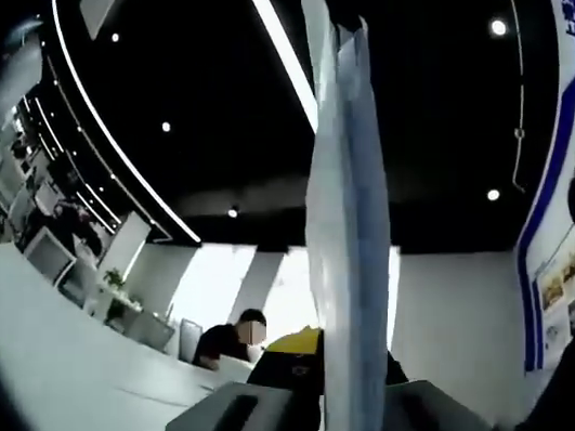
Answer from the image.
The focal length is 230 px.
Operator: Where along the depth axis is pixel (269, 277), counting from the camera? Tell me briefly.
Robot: Pixel (269, 277) sits about 3.41 m away.
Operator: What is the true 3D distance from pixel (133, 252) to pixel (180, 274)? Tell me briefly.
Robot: Somewhere around 1.57 m.
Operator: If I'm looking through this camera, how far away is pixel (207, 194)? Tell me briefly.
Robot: Approximately 3.54 m.
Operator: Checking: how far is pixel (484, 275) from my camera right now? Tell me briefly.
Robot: The depth is 1.83 m.
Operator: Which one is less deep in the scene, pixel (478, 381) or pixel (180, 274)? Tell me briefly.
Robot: Pixel (478, 381) is closer.
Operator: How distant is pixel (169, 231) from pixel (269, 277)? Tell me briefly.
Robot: I'd say 3.41 m.
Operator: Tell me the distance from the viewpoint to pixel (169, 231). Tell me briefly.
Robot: That's 5.32 m.
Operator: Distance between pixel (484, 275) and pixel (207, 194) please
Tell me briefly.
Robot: Best guess: 4.07 m.
